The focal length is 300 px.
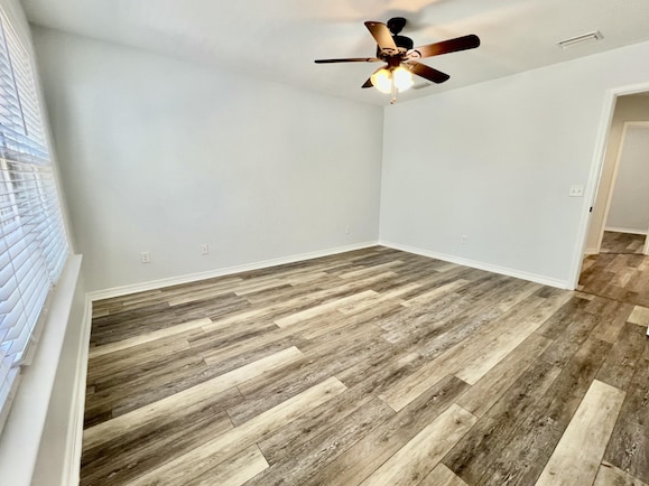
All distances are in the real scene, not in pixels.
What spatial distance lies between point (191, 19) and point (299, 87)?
177 centimetres

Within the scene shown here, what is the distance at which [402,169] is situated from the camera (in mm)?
4797

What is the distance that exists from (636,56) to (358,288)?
3.34 metres

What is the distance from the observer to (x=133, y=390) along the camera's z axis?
1.75 metres

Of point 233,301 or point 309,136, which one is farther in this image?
point 309,136

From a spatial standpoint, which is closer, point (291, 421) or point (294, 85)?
point (291, 421)

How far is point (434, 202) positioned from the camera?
4432 mm

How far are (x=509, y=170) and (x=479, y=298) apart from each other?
1.72 meters

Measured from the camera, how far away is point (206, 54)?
2.99 metres

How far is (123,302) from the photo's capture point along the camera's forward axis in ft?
9.62

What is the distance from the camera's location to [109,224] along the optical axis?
3.01 meters

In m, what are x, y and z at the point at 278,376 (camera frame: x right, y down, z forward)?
(-0.28, 0.85, 1.86)

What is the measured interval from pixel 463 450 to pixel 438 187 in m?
3.66

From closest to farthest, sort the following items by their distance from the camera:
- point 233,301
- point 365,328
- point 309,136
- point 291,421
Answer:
1. point 291,421
2. point 365,328
3. point 233,301
4. point 309,136

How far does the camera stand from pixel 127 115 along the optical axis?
2.95m

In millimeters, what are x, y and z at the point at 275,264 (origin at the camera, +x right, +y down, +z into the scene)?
(-678, 312, 4166)

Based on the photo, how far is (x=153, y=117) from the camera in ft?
10.1

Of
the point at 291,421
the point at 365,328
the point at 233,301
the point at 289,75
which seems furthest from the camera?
the point at 289,75

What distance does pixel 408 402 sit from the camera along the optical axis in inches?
64.0

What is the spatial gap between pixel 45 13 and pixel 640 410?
4.72 meters

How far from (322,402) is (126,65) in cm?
339

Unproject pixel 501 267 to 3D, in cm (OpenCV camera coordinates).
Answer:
(232, 32, 377)

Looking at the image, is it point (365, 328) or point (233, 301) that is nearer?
point (365, 328)
